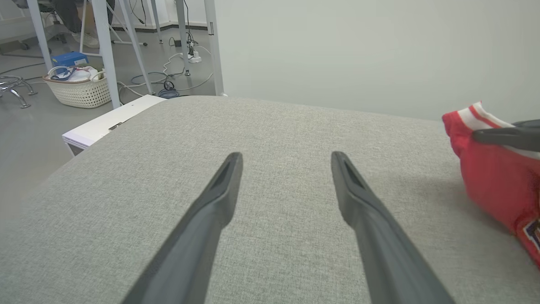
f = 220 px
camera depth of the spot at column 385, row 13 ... 497mm
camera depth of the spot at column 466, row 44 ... 493mm
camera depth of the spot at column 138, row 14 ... 2464mm
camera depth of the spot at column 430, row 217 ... 215mm
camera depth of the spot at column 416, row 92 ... 589mm
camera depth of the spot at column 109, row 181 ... 264mm
